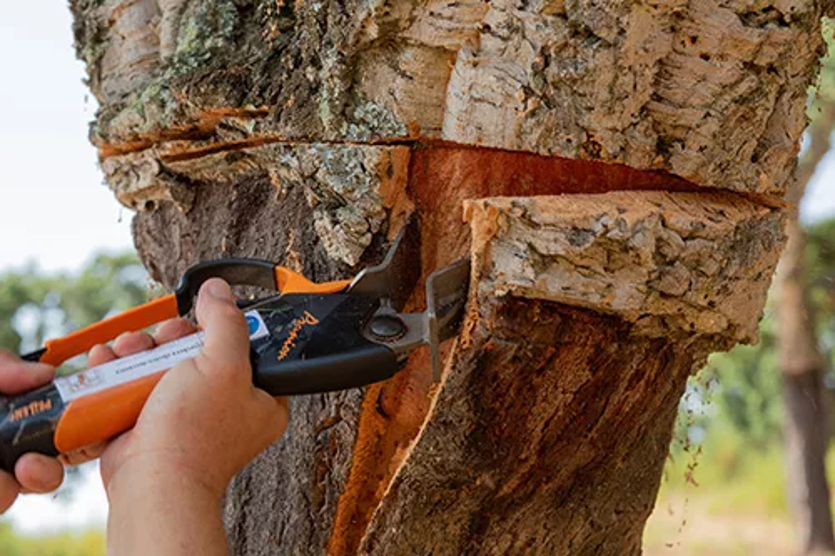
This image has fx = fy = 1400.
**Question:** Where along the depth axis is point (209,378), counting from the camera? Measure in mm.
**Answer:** 773mm

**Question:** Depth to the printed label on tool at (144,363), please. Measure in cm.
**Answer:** 80.3cm

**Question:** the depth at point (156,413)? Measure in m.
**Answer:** 0.763m

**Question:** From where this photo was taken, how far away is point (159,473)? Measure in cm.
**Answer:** 74.6cm

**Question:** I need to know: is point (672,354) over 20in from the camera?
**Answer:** yes

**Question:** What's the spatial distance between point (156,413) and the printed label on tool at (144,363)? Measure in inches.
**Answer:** 1.9in

